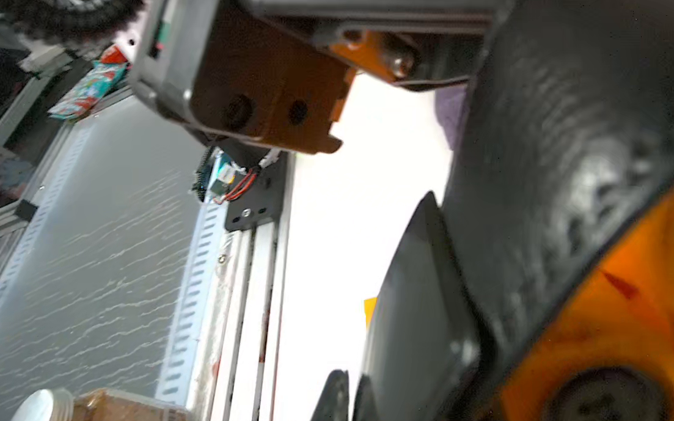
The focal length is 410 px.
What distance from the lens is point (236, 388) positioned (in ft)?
1.284

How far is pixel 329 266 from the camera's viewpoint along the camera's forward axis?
403mm

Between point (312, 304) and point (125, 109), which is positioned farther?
point (125, 109)

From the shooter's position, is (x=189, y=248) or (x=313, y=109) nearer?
(x=313, y=109)

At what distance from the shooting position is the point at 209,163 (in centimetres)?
56.6

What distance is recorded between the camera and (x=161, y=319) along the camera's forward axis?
47.6 cm

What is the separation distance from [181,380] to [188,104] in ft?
1.279

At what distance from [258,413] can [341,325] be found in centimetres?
9.5

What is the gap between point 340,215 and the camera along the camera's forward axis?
42.5 cm

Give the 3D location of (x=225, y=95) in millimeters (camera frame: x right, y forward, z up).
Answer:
(-24, 92, 24)

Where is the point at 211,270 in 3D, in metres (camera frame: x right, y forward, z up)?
(-0.133, 0.479, -0.057)

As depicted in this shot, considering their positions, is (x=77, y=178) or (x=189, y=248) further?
(x=77, y=178)

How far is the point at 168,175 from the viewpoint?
0.620 m

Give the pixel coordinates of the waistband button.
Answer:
(605, 418)

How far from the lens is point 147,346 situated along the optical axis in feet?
1.531

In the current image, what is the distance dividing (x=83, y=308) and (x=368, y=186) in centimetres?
38.3

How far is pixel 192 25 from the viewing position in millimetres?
85

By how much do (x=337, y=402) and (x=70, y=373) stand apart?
0.521m
